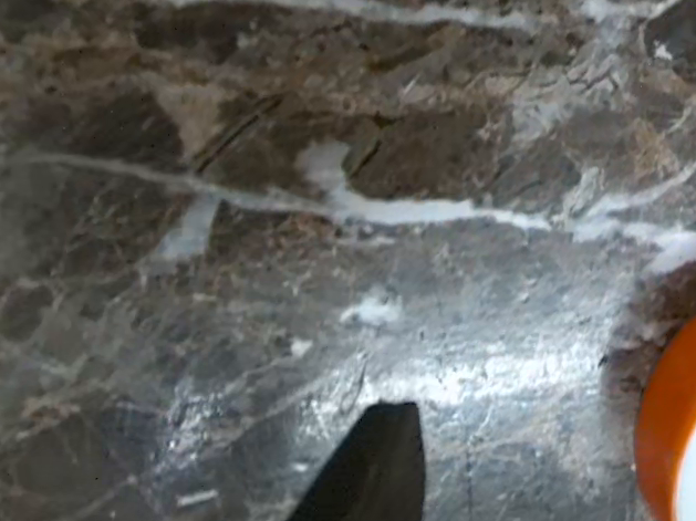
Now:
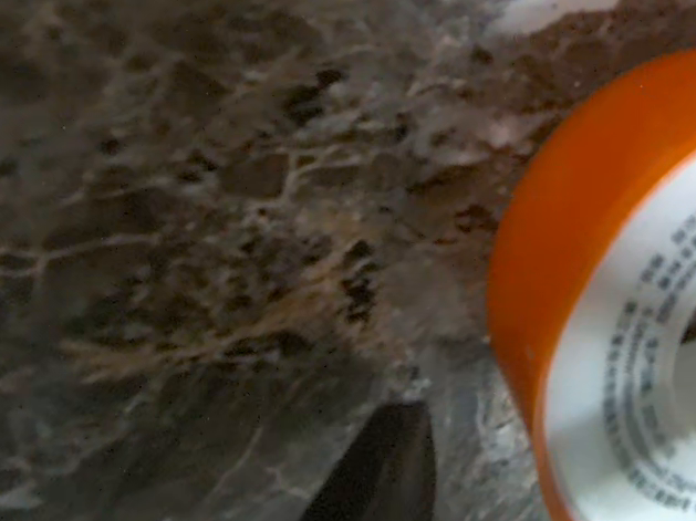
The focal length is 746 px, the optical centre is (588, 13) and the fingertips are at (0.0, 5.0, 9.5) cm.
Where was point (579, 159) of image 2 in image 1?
[691, 349]
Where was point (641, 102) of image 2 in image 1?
out of view
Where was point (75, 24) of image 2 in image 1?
[454, 257]
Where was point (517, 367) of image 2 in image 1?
[659, 474]
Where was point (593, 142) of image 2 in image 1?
out of view
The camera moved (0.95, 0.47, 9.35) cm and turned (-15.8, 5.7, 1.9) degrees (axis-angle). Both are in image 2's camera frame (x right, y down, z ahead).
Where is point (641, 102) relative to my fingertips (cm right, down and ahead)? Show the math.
In image 1: out of view, so can't triangulate
Depth ≈ 10.2 cm
Right of the camera = (x - centre x) × depth / focal length = (641 - 588) × 10.2 / 746 = 0.7 cm
Down from the camera = (y - centre y) × depth / focal length = (102 - 13) × 10.2 / 746 = 1.2 cm
Offset = (right, down, depth) - fingertips = (0.7, 1.2, 10.2) - (0.0, 5.0, 9.5) = (0.7, -3.8, 0.7) cm
If I closed now, would that point be between the fingertips? no
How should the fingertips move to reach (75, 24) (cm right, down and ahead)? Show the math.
In image 1: (454, 257)
Lens distortion: small
Corrected for the turn = (454, 257) rotated by (15.8, -5.7, -1.9) degrees = (389, 51)
Disparity in x = 389 - 75 = 314 px
Pixels from centre = 389 - 588 = -199 px
Depth = (focal length × move right - pixels from centre × move ahead) / disparity = (746 × 0.95 - (-199) × 9.35) / 314 = (708.7 - (-1860.65)) / 314 = 2569.35 / 314 = 8.2 cm
Right of the camera = (x - centre x) × depth / focal length = (75 - 588) × 8.2 / 746 = -5.6 cm
Down from the camera = (y - centre y) × depth / focal length = (24 - 13) × 8.2 / 746 = 0.1 cm
Offset = (right, down, depth) - fingertips = (-5.6, 0.1, 8.2) - (0.0, 5.0, 9.5) = (-5.6, -4.9, -1.3) cm
If I closed now, would that point be between the fingertips? no
